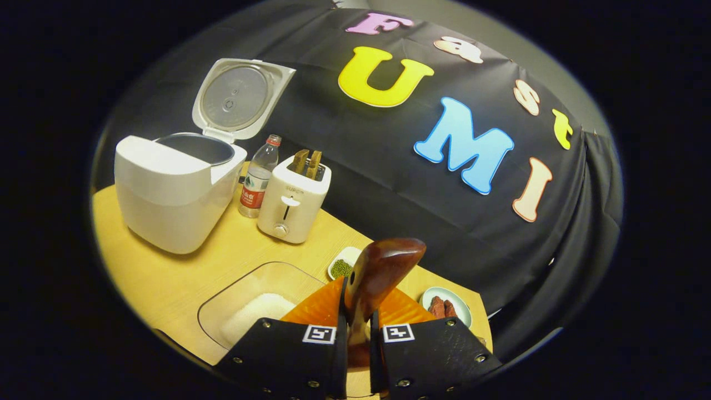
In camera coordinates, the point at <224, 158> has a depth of 27 cm.
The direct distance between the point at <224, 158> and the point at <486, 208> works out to 83 cm.
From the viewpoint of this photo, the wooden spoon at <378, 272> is 7 cm away.
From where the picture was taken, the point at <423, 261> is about 65 cm away.
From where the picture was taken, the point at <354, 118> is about 57 cm away.
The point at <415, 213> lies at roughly 62 cm from the camera.
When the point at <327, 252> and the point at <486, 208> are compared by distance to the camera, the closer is the point at <327, 252>.
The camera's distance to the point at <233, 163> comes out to 26 cm.
